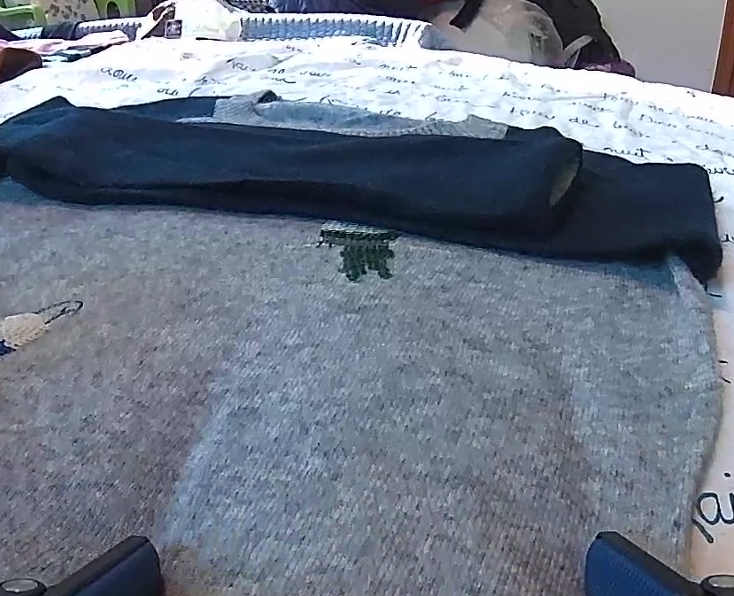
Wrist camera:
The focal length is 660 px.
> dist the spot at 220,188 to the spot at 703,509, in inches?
9.8in
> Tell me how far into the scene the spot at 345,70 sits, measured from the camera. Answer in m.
0.663m
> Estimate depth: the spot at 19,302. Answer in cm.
23.8cm
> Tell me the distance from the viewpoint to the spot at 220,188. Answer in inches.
12.2in
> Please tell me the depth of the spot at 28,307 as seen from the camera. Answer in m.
0.233m
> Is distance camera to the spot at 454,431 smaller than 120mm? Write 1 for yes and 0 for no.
0
